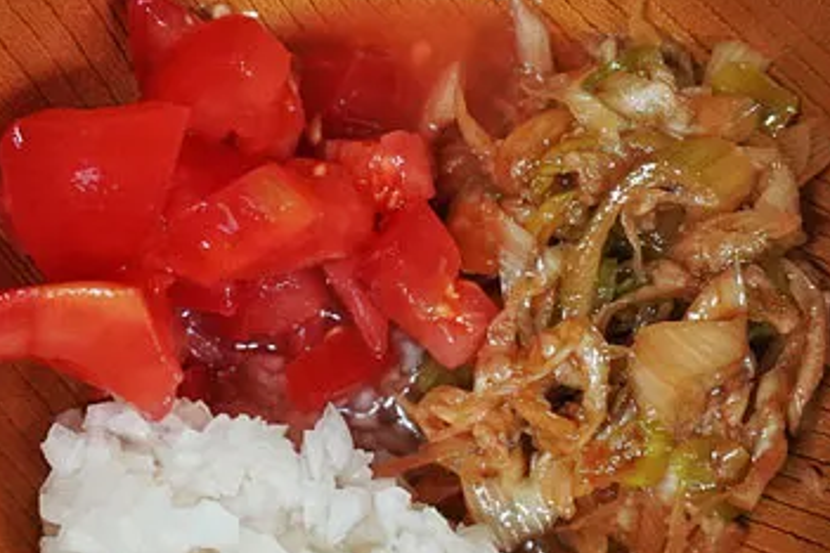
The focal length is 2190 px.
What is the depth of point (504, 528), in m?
0.317
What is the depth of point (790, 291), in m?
0.312
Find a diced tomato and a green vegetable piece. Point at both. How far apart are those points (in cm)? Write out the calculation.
Diced tomato: at (74, 339), depth: about 30.0 cm
Green vegetable piece: at (757, 90), depth: about 31.3 cm
Offset in the image plane: about 10.2 cm
Depth offset = 31.3 - 30.0 = 1.3 cm
Straight-line distance = sqrt(offset in the image plane^2 + depth offset^2) = sqrt(10.2^2 + 1.3^2) = 10.3 cm
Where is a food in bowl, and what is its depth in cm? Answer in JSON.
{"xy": [422, 346], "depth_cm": 32.2}
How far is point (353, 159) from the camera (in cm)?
31.5
